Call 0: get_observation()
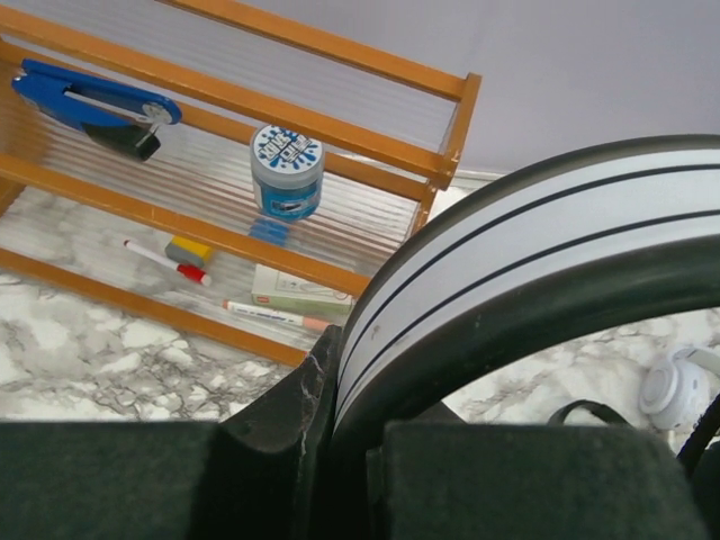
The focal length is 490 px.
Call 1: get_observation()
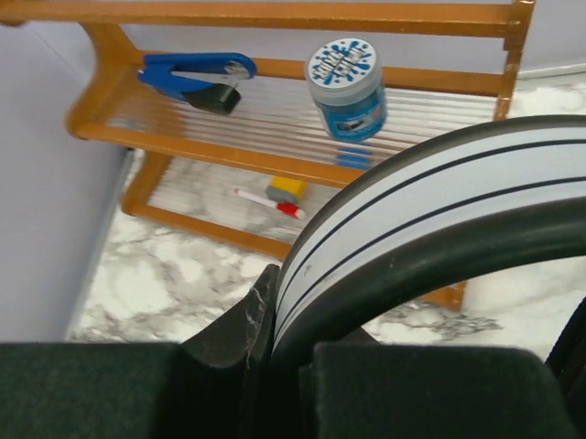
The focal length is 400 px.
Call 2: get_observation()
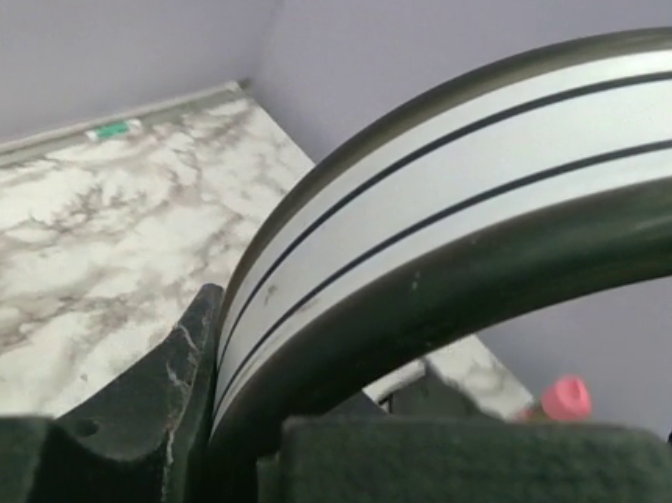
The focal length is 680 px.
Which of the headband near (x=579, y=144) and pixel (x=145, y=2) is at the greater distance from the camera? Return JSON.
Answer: {"result": "pixel (x=145, y=2)"}
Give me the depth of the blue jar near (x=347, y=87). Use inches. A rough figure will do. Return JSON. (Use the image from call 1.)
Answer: {"result_in": 13}
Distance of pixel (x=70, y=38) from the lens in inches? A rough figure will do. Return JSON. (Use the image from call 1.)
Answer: {"result_in": 24}
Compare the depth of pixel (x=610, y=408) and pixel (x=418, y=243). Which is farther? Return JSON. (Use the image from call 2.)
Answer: {"result": "pixel (x=610, y=408)"}
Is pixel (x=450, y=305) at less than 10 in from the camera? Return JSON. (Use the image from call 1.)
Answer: {"result": false}
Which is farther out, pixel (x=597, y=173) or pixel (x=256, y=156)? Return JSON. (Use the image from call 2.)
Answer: {"result": "pixel (x=256, y=156)"}
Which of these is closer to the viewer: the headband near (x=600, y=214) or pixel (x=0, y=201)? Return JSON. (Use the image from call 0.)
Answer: {"result": "headband near (x=600, y=214)"}
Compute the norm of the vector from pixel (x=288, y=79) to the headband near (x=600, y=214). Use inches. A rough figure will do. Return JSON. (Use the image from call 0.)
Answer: {"result_in": 14}
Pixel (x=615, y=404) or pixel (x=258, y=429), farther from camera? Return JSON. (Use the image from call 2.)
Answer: {"result": "pixel (x=615, y=404)"}
